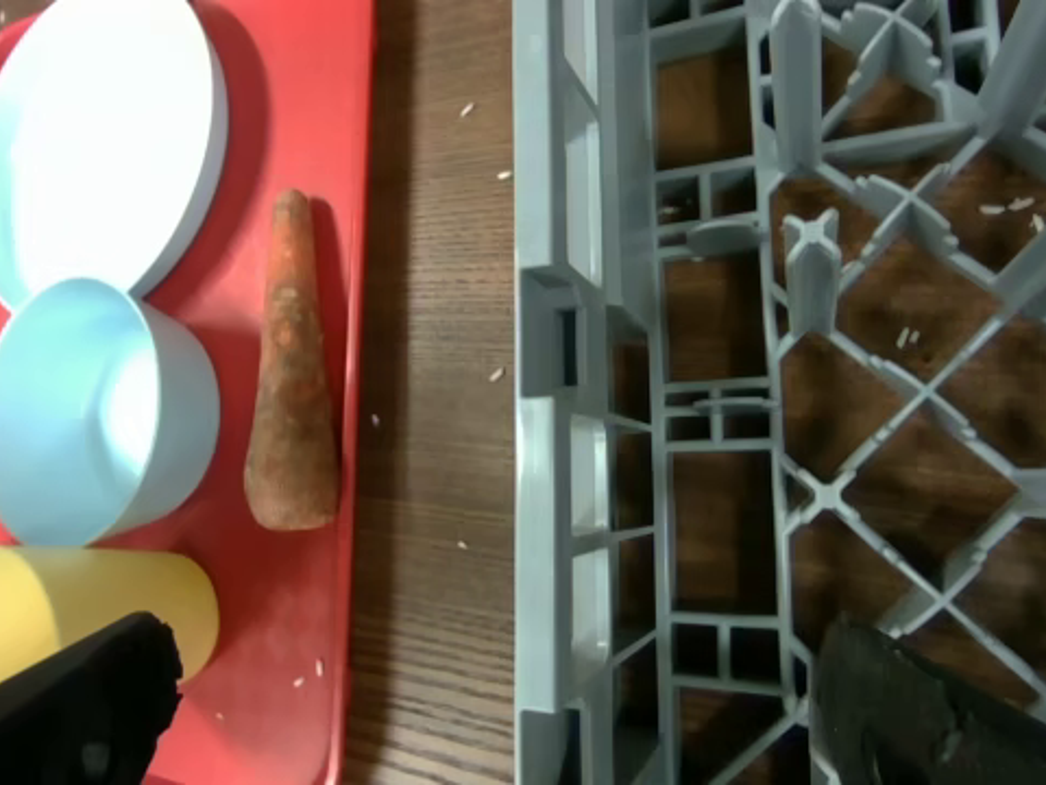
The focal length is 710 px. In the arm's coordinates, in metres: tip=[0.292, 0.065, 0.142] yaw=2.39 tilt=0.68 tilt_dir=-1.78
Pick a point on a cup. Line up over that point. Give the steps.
Cup: pixel (3, 578)
Where the gripper would land: (667, 560)
Gap right in the picture: about -0.242 m
Gap up in the picture: about -0.013 m
Picture right, in the arm's axes = (cos(yaw), sin(yaw)) = (cos(2.39), sin(2.39)) = (-0.731, 0.683)
Picture up, in the arm's axes = (-sin(yaw), cos(yaw)) = (-0.683, -0.731)
Move = gap right * picture right + gap up * picture up = -0.242 * (-0.731, 0.683) + (-0.013) * (-0.683, -0.731) = (0.186, -0.156) m
Target = tip + move = (0.292, 0.065) + (0.186, -0.156) = (0.478, -0.091) m
Distance to move = sqrt(0.186^2 + (-0.156)^2) = 0.243 m
Lined up already (within 0.02 m)? 0.243 >= 0.02, so no
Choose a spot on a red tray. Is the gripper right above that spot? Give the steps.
Red tray: pixel (260, 727)
Where the gripper would land: (667, 560)
Gap right in the picture: about -0.172 m
Gap up in the picture: about -0.076 m
Picture right, in the arm's axes = (cos(yaw), sin(yaw)) = (cos(2.39), sin(2.39)) = (-0.731, 0.683)
Picture up, in the arm's axes = (-sin(yaw), cos(yaw)) = (-0.683, -0.731)
Move = gap right * picture right + gap up * picture up = -0.172 * (-0.731, 0.683) + (-0.076) * (-0.683, -0.731) = (0.178, -0.062) m
Target = tip + move = (0.292, 0.065) + (0.178, -0.062) = (0.470, 0.003) m
Distance to move = sqrt(0.178^2 + (-0.062)^2) = 0.188 m
Lined up (within 0.02 m)? 0.188 >= 0.02, so no
